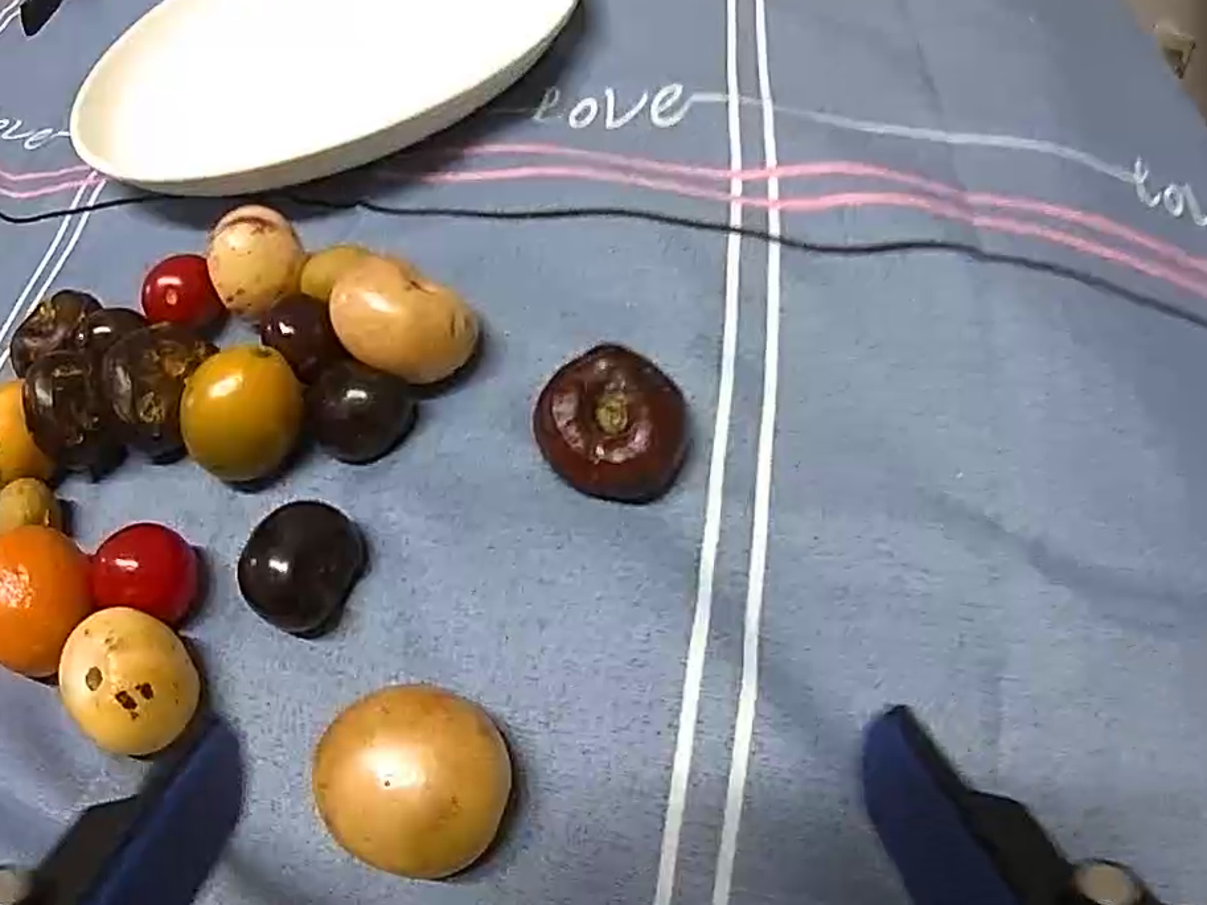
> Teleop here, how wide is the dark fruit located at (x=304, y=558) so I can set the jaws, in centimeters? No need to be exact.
Best guess: 3 centimeters.
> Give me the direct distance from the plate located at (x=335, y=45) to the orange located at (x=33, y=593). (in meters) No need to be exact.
0.31 meters or so.
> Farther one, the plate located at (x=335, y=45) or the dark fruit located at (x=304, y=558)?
I think the plate.
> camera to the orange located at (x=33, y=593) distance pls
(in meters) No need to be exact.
Approximately 0.19 meters.
